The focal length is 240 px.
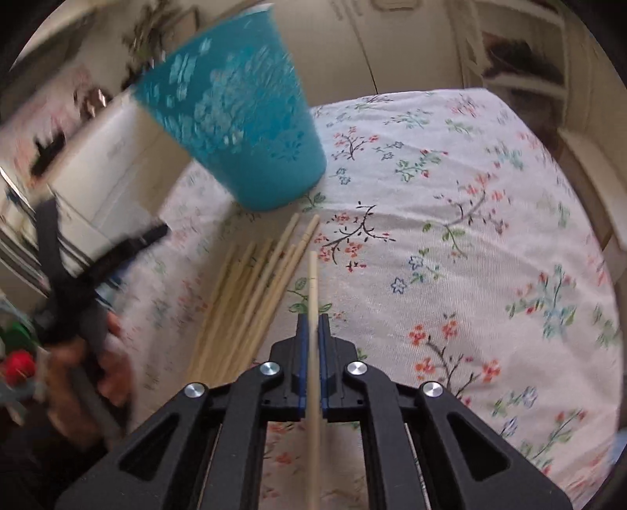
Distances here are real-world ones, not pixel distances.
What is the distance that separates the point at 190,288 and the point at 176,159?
1322 mm

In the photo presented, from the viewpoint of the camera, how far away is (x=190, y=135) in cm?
13.4

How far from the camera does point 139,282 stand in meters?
0.243

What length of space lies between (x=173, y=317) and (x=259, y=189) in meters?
0.138

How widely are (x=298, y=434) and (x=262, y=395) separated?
2.56 inches

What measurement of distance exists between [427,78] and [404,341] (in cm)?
98.7

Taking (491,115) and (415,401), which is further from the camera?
(491,115)

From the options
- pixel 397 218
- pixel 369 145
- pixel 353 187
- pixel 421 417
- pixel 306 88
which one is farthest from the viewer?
pixel 306 88

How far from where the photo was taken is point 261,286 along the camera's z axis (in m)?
0.167

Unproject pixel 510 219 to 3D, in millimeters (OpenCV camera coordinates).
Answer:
(130, -29, 119)

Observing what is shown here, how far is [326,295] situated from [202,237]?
15.9 centimetres

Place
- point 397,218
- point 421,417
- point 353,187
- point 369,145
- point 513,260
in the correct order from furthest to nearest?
point 369,145
point 353,187
point 397,218
point 513,260
point 421,417

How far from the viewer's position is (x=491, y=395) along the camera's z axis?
80 millimetres

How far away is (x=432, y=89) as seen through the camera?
67.6cm

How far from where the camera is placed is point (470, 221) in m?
0.133

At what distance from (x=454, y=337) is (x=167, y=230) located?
24.4 centimetres

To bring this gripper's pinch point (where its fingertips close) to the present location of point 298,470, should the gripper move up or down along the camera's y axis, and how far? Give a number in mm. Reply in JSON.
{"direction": "down", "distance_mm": 75}

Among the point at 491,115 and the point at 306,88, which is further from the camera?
the point at 306,88

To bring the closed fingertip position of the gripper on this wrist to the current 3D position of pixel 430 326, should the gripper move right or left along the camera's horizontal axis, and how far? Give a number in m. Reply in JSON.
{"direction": "right", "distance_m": 0.060}

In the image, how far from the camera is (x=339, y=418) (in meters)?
0.068

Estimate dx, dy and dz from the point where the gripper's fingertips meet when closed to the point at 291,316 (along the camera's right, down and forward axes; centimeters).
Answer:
(-1.5, -0.3, 2.0)

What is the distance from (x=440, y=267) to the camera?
0.127 metres

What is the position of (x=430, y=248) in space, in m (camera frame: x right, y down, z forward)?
(0.071, -0.009, 0.136)

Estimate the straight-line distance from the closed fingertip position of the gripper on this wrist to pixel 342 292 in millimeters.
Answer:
29

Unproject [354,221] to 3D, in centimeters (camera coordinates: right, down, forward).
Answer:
(2.8, -3.0, 16.9)

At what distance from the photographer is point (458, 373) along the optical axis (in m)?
0.094
